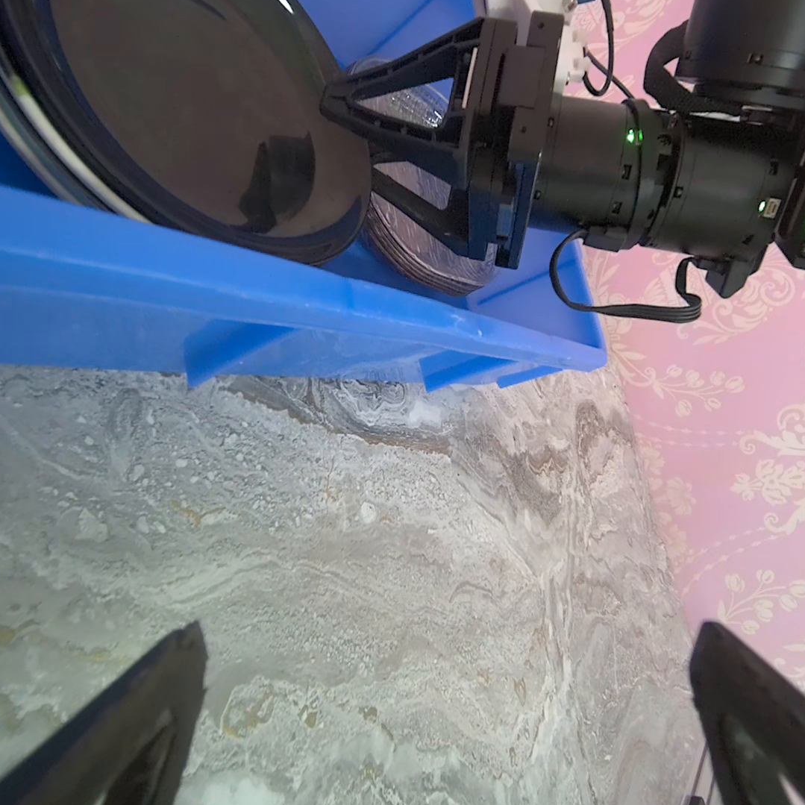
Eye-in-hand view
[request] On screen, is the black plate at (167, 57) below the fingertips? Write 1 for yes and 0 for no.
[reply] 0
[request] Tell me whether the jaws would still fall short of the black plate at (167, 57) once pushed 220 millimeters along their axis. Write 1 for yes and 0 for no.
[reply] 0
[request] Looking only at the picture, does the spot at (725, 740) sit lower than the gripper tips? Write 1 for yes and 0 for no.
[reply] 1
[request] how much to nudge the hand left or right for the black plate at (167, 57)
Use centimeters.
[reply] left: 10.2
